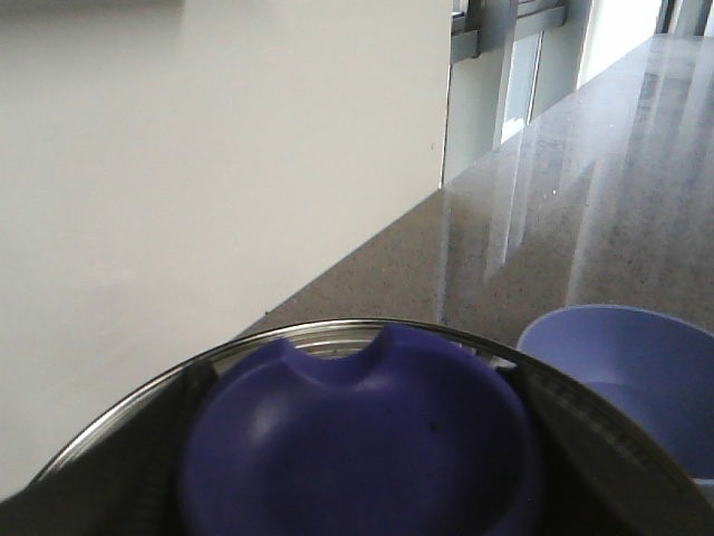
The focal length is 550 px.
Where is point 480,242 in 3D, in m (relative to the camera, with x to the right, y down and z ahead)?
(0.136, -0.003, 0.610)

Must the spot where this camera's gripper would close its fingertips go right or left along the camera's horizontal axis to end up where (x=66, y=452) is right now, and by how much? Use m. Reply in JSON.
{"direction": "left", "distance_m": 0.079}

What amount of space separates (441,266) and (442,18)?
0.918 ft

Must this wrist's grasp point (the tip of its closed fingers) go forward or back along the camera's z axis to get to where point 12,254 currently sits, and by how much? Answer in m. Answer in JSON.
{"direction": "forward", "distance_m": 0.174}

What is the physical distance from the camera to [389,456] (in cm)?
10.2

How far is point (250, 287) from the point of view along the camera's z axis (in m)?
0.46

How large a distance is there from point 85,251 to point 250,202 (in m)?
0.14

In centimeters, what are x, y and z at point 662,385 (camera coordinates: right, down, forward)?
(21.1, 9.7, 38.5)

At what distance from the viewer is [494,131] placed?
155.0 centimetres

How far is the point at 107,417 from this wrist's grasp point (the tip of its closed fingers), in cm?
8.6

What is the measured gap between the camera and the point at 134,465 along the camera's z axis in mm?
73

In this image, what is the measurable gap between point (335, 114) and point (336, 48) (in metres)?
0.06

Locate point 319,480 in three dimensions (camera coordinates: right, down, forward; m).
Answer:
(-0.007, 0.042, 0.099)

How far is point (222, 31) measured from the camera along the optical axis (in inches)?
14.42

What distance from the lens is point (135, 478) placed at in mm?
70

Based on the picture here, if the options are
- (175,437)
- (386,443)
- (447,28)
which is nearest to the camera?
(175,437)

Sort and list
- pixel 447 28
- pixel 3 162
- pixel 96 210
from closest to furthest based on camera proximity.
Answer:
pixel 3 162 < pixel 96 210 < pixel 447 28

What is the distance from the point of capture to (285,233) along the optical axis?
482mm

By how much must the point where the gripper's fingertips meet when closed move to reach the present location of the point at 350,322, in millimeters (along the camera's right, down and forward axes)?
(-2, -7, 73)

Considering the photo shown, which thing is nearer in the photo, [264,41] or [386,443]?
[386,443]

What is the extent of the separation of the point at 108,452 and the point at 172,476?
0.01 meters

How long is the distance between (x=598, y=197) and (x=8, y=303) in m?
0.66

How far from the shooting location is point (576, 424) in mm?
89

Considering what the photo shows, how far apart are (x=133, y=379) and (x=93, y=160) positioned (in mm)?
155

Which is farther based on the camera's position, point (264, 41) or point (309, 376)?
point (264, 41)

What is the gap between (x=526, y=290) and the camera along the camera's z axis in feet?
1.73

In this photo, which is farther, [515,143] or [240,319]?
[515,143]
